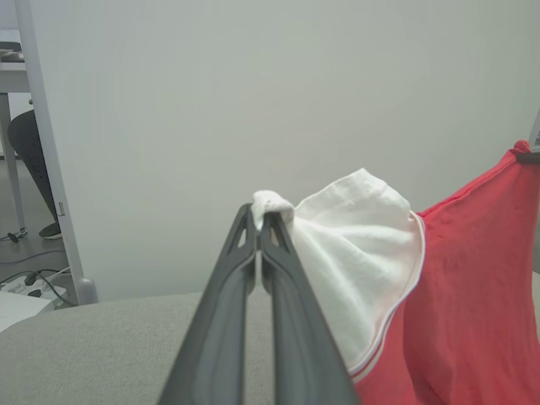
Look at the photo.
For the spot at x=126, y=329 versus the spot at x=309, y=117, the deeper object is the spot at x=309, y=117.
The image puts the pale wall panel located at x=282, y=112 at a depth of 538 millimetres.
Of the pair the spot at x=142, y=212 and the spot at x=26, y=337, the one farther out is the spot at x=142, y=212.
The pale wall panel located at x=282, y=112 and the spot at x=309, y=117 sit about 59 millimetres from each other.
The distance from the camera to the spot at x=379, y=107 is 586 millimetres.
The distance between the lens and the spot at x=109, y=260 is 560 millimetres.
